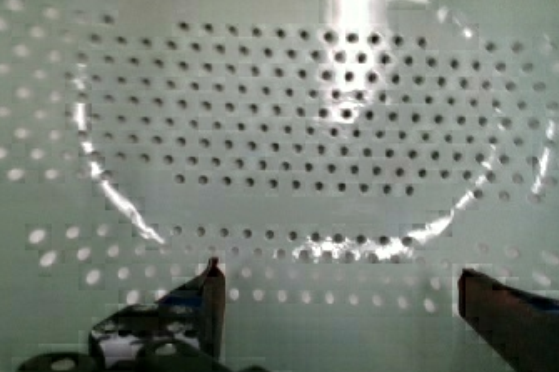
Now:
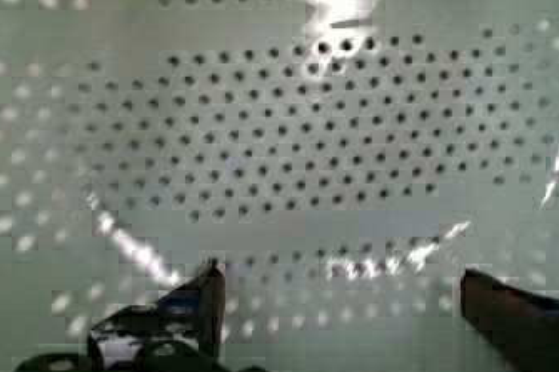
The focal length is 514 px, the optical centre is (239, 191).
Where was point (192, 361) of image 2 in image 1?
on the gripper
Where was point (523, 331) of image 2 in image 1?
on the gripper
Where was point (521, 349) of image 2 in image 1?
on the gripper
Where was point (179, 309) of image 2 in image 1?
on the gripper
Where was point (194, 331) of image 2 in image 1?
on the gripper
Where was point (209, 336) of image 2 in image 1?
on the gripper
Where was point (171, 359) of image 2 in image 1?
on the gripper
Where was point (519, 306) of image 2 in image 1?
on the gripper
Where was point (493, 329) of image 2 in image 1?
on the gripper
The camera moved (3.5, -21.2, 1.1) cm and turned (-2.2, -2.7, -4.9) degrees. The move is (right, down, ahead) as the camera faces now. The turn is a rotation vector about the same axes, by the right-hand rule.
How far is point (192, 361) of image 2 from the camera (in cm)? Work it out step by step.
In image 1: it moves with the camera, so can't triangulate
Depth by eye ≈ 10.0 cm
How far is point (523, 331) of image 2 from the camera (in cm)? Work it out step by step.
In image 1: it moves with the camera, so can't triangulate
Depth by eye ≈ 13.7 cm
